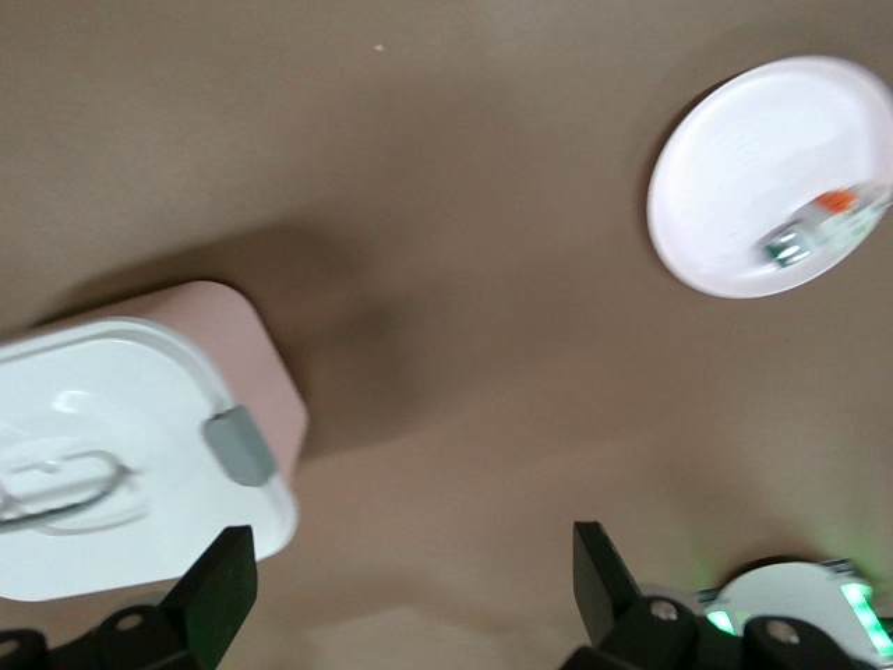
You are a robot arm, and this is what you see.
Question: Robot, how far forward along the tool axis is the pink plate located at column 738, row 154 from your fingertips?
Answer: ~28.0 cm.

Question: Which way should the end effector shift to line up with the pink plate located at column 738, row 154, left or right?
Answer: Right.

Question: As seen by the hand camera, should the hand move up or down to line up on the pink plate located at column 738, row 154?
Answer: Up.

